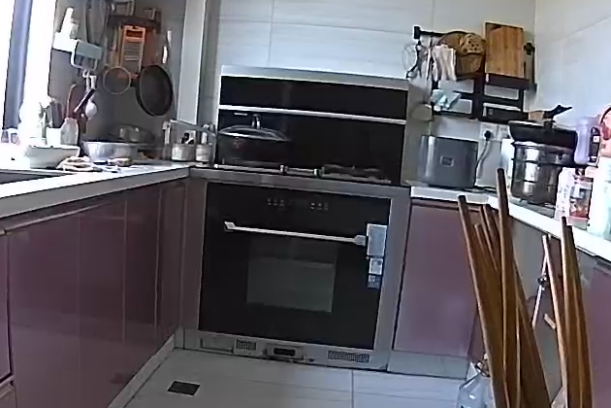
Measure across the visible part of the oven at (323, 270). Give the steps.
Physical span ≈ 83.8 cm
Endpoints: (200, 258), (400, 278)
Span in pixels = sqrt((400 - 200)^2 + (278 - 258)^2) = 201 px
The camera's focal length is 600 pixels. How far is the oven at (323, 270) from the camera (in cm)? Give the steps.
Depth = focal length * physical span / span in pixels = 600 * 83.8 / 201 = 250.1 cm
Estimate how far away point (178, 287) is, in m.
2.541
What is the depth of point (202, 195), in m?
2.468
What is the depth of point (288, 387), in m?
2.308
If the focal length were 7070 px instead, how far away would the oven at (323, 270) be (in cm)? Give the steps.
Depth = focal length * physical span / span in pixels = 7070 * 83.8 / 201 = 2947.6 cm
